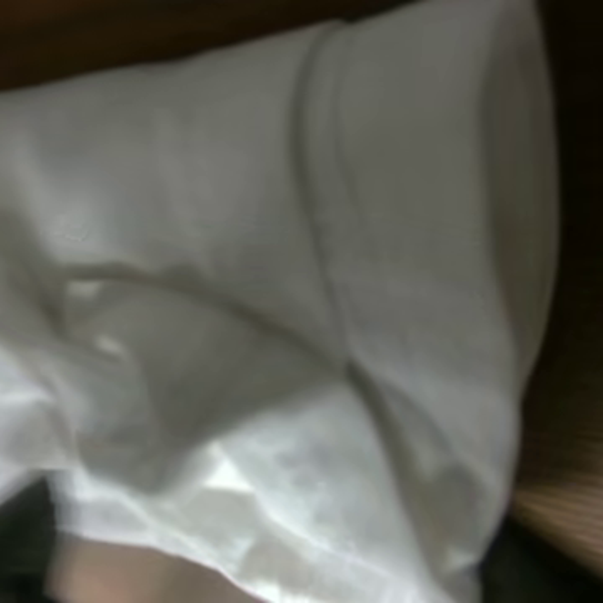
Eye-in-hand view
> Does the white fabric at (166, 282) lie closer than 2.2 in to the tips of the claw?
yes
